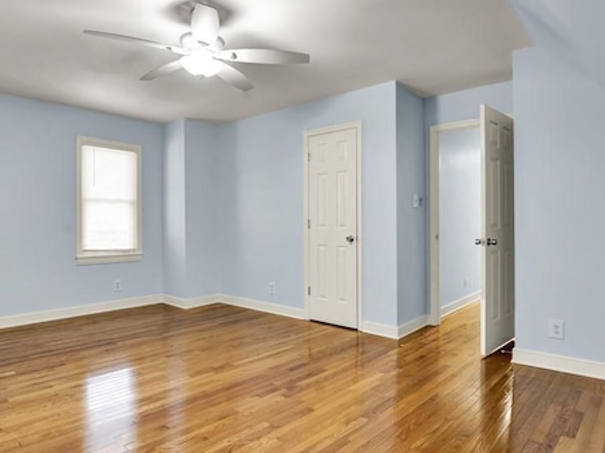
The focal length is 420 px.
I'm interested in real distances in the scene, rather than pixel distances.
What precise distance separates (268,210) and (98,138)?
2.36 meters

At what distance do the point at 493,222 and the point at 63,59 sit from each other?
3938mm

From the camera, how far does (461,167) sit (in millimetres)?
5726

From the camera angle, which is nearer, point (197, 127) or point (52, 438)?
point (52, 438)

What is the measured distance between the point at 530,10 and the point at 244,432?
116 inches

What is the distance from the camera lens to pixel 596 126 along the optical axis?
10.4 feet

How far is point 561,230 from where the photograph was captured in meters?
3.32

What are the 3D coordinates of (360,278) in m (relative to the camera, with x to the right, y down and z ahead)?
(0.61, 0.56, 4.47)

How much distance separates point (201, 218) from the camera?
18.9 feet

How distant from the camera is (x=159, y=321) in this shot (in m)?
4.80

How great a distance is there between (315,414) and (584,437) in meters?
1.42

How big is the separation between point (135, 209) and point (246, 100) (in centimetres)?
220

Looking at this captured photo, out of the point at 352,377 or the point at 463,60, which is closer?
the point at 352,377

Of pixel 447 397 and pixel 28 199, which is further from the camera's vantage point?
pixel 28 199

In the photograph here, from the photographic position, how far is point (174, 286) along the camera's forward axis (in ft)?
18.7

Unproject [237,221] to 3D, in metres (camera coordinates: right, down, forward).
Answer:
(-0.93, -0.07, 5.83)

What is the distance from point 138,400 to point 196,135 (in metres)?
3.94

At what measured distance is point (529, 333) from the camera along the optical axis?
3427 mm

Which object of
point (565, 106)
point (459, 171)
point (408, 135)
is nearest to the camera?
point (565, 106)

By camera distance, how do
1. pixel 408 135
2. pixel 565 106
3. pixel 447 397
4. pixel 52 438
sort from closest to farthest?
pixel 52 438 < pixel 447 397 < pixel 565 106 < pixel 408 135

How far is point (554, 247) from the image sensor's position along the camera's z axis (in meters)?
3.34

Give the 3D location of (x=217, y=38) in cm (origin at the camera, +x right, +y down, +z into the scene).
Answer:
(-56, -123, 273)

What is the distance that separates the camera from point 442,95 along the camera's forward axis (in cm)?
467
